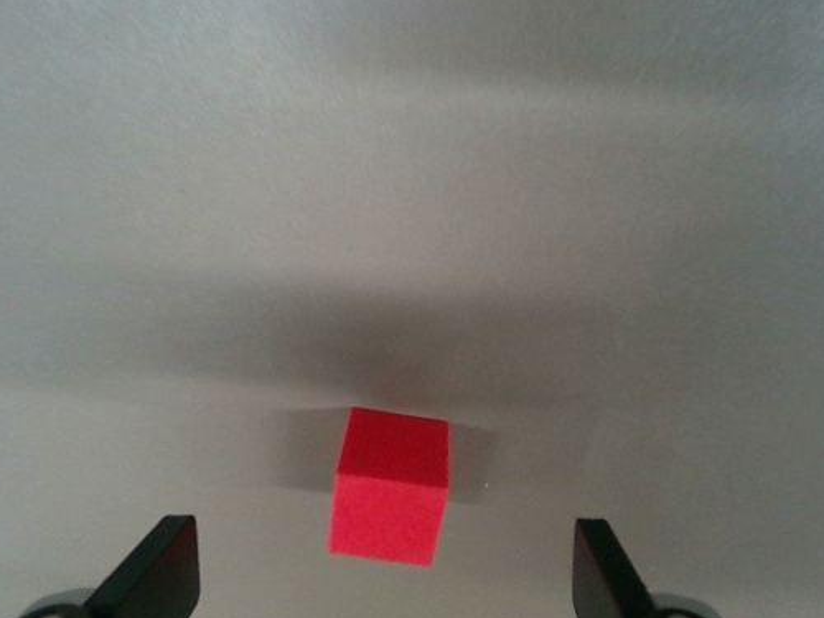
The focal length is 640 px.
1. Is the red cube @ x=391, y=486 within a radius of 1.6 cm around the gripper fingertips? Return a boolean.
False
